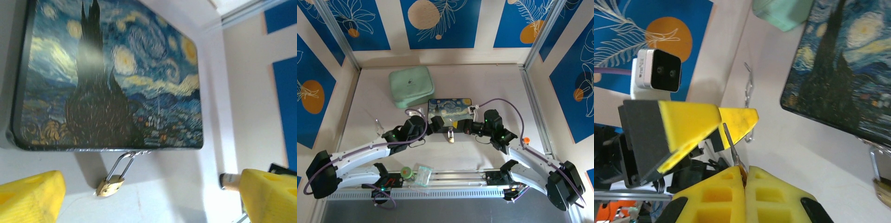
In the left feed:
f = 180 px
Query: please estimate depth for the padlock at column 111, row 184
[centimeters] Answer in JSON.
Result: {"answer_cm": 22.2}
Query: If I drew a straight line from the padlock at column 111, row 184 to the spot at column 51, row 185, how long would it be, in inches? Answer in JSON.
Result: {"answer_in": 5.9}
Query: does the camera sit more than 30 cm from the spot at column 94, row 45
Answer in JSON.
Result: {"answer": false}
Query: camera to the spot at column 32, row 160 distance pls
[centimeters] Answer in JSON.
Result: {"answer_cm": 18.8}
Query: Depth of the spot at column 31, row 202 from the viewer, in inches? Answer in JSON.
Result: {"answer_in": 2.7}
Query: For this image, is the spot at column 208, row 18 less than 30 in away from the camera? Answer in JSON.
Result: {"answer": true}
